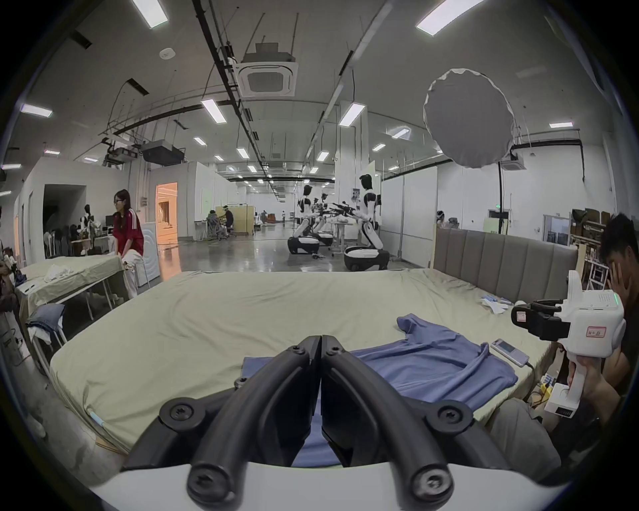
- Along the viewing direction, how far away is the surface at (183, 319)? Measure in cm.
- The depth is 55.6 cm.
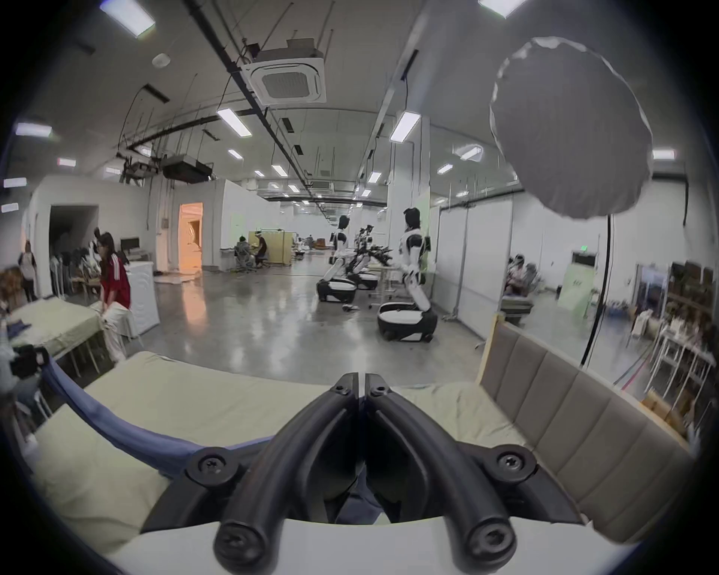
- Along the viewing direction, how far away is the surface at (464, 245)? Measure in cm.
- The depth is 302.1 cm.
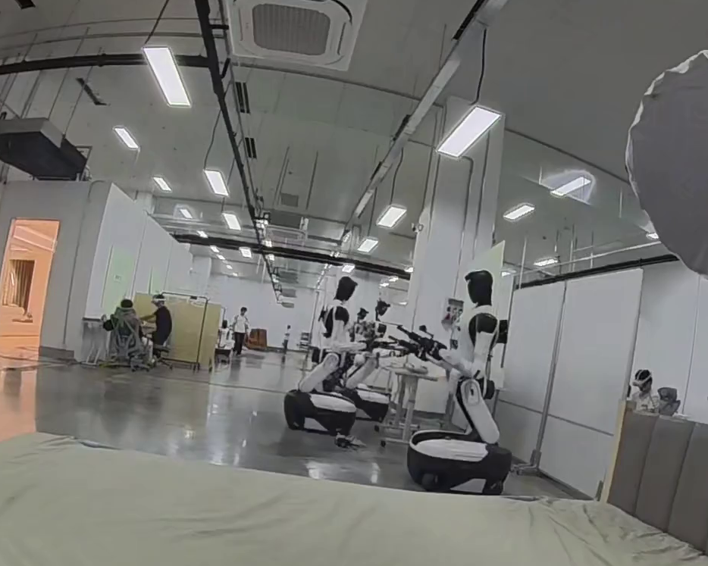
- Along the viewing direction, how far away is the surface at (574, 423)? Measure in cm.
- The depth is 305.0 cm.
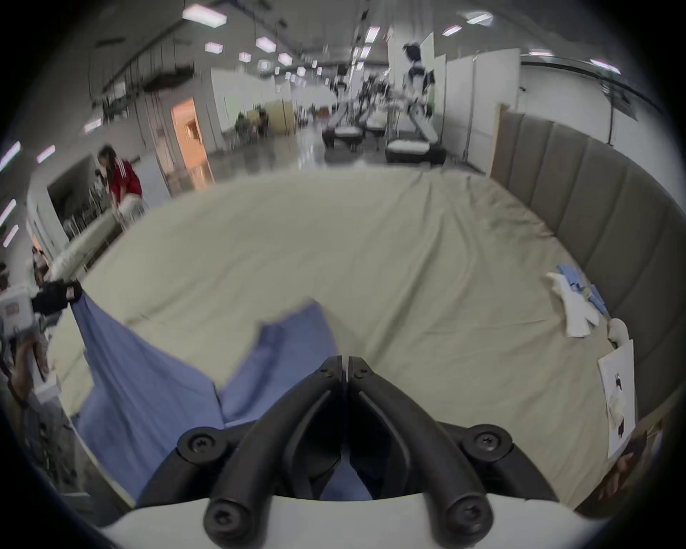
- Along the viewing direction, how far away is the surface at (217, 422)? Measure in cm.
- The depth is 14.5 cm.
